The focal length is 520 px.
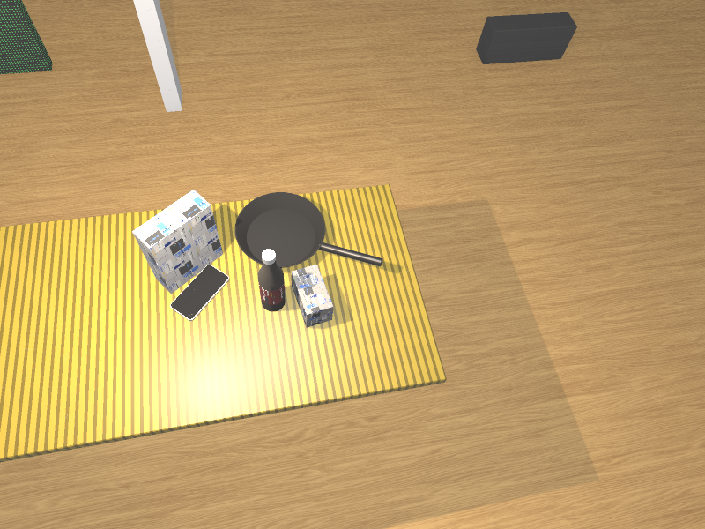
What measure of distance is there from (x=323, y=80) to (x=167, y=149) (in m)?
0.870

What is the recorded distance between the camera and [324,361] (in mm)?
1265

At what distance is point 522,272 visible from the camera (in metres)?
2.211

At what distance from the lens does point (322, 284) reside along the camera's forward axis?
1.278m

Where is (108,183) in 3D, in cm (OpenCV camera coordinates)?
(-105.5, -34.9, 225.8)

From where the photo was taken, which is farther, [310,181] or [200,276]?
[310,181]

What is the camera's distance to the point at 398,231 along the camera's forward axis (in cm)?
147.2

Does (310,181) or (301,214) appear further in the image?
(310,181)

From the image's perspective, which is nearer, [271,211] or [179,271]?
[179,271]

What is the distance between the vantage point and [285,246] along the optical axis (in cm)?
141.1

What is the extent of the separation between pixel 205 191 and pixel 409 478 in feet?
4.691

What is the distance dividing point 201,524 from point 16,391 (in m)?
0.768

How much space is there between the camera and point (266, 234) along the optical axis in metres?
1.425

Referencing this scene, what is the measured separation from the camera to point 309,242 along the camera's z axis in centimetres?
142.4

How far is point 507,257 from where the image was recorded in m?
2.242

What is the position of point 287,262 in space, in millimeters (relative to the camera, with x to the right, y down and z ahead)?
(-172, -6, 1387)

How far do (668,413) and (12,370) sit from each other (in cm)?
212.9
